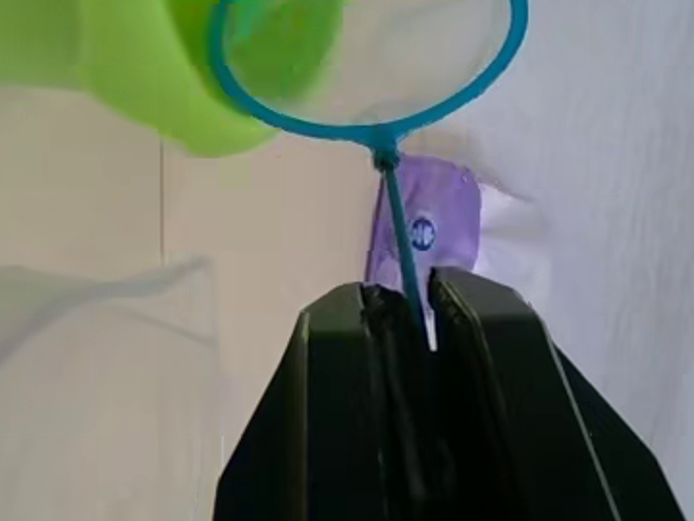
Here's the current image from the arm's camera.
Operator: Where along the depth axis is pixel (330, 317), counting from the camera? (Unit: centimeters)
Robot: 7.8 centimeters
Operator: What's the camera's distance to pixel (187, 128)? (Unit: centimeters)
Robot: 17.3 centimeters
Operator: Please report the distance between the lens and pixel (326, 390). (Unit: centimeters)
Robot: 6.7 centimeters
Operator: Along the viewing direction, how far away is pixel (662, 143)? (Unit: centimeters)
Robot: 64.2 centimeters
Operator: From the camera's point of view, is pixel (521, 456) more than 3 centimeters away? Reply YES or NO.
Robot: YES
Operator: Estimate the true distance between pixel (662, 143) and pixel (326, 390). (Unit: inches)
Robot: 25.4 inches
